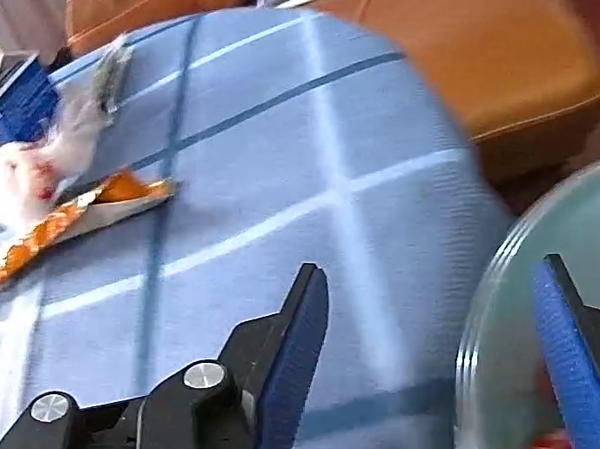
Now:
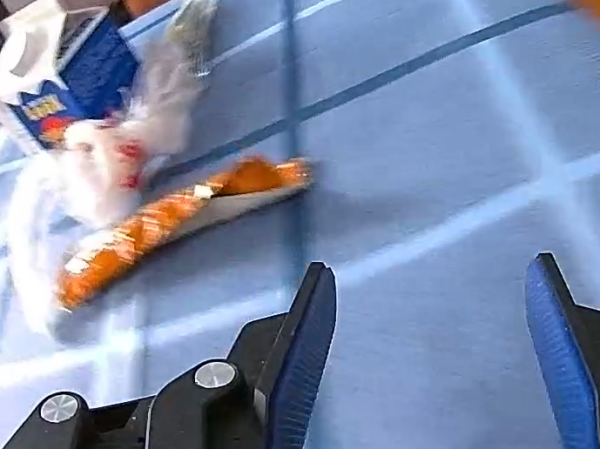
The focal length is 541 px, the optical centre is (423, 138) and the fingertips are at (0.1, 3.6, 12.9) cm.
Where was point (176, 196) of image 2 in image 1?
[70, 203]
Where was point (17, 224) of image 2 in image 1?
out of view
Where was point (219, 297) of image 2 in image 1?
[98, 281]
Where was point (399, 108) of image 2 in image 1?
[248, 139]
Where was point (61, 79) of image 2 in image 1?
out of view
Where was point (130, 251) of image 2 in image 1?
[37, 247]
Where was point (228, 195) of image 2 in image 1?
[105, 202]
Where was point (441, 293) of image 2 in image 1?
[243, 275]
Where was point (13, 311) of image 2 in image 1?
out of view
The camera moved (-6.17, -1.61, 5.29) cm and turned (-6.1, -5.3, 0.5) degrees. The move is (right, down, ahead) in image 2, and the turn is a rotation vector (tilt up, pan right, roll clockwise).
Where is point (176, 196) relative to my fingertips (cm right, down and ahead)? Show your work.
Same point in image 1: (70, 203)
Lens distortion: too large to triangulate
Estimated depth ≈ 21.8 cm
Right of the camera ≈ -10.8 cm
Down from the camera ≈ 2.6 cm
From the fingertips = (right, down, depth) − fingertips = (-10.8, 2.6, 21.8) − (0.1, 3.6, 12.9) = (-10.9, -1.0, 8.9) cm
Between the fingers? no
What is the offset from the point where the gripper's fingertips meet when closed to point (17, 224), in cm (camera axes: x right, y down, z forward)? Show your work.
Same point in image 1: out of view, so can't triangulate
Estimated depth ≈ 22.2 cm
Right of the camera ≈ -21.3 cm
Down from the camera ≈ 4.5 cm
From the fingertips = (right, down, depth) − fingertips = (-21.3, 4.5, 22.2) − (0.1, 3.6, 12.9) = (-21.4, 0.9, 9.3) cm
Between the fingers? no
